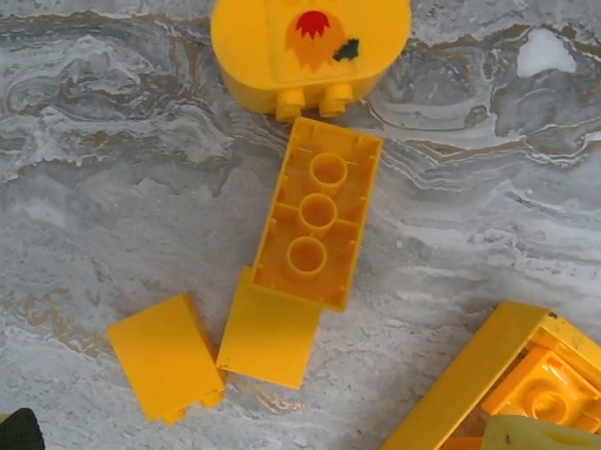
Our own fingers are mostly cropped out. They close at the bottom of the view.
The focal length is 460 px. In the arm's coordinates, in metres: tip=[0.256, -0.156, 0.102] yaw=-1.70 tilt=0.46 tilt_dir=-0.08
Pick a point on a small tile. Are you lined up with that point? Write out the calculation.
Small tile: pixel (167, 355)
Going straight down, the gripper lands at: (260, 368)
Gap right in the picture ≈ -0.033 m
Gap up in the picture ≈ 0.005 m
Picture right, in the arm's axes = (cos(yaw), sin(yaw)) = (cos(-1.70), sin(-1.70)) = (-0.129, -0.992)
Picture up, in the arm's axes = (-sin(yaw), cos(yaw)) = (0.992, -0.129)
Move = gap right × picture right + gap up × picture up = -0.033 × (-0.129, -0.992) + 0.005 × (0.992, -0.129) = (0.009, 0.032) m
Goal = tip + move = (0.256, -0.156) + (0.009, 0.032) = (0.265, -0.124) m
Length of the move = √(0.009² + 0.032²) = 0.033 m
Lined up (within 0.02 m)? 0.033 ≥ 0.02, so no
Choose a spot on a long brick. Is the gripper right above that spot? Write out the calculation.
Long brick: pixel (314, 226)
Going straight down, the gripper lands at: (260, 368)
Gap right in the picture ≈ 0.019 m
Gap up in the picture ≈ 0.050 m
Picture right, in the arm's axes = (cos(yaw), sin(yaw)) = (cos(-1.70), sin(-1.70)) = (-0.129, -0.992)
Picture up, in the arm's axes = (-sin(yaw), cos(yaw)) = (0.992, -0.129)
Move = gap right × picture right + gap up × picture up = 0.019 × (-0.129, -0.992) + 0.050 × (0.992, -0.129) = (0.047, -0.025) m
Goal = tip + move = (0.256, -0.156) + (0.047, -0.025) = (0.303, -0.181) m
Length of the move = √(0.047² + (-0.025)²) = 0.053 m
Lined up (within 0.02 m)? 0.053 ≥ 0.02, so no
